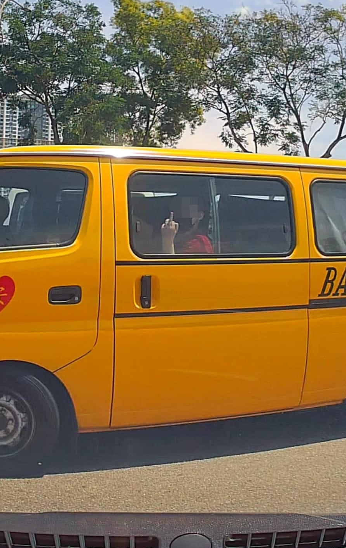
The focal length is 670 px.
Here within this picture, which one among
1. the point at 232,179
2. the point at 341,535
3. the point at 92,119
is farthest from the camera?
the point at 92,119

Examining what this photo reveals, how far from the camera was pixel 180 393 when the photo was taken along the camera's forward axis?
13.7ft

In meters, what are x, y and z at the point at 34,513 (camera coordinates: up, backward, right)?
(-1.07, -3.00, -0.61)

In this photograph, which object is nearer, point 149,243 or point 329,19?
point 149,243

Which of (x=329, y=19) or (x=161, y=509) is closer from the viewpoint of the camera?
(x=161, y=509)

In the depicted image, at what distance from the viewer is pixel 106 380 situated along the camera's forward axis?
4000 mm

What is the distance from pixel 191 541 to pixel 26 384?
1.81 meters

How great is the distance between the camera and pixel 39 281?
385 centimetres

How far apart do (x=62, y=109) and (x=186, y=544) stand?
22939mm

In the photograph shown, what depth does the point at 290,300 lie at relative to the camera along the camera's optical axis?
4.36 meters

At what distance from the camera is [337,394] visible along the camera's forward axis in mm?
4697

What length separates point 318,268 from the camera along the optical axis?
4455 mm

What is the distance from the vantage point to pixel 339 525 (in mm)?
2662

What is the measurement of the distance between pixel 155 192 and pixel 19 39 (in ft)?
70.7

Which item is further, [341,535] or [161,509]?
[161,509]

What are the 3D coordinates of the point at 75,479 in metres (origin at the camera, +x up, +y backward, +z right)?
(-1.22, -3.99, -0.58)

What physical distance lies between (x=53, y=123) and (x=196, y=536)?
76.9 ft

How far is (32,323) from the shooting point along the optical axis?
3.87 metres

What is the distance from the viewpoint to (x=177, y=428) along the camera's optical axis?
492cm

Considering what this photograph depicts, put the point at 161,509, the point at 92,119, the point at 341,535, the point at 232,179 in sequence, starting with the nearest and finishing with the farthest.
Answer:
the point at 341,535 → the point at 161,509 → the point at 232,179 → the point at 92,119

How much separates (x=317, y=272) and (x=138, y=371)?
1.36 m

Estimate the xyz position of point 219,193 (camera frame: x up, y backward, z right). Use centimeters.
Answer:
(52, -431, 30)

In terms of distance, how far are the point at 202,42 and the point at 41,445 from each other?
2563 cm
